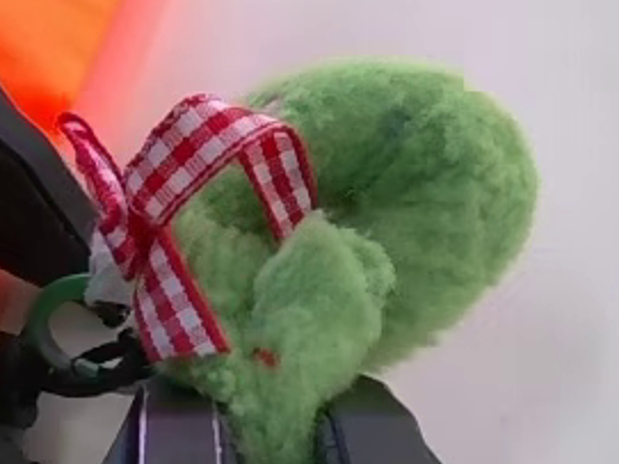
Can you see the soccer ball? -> nope
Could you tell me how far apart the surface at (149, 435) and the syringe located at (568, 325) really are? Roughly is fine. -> not in this picture
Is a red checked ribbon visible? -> yep
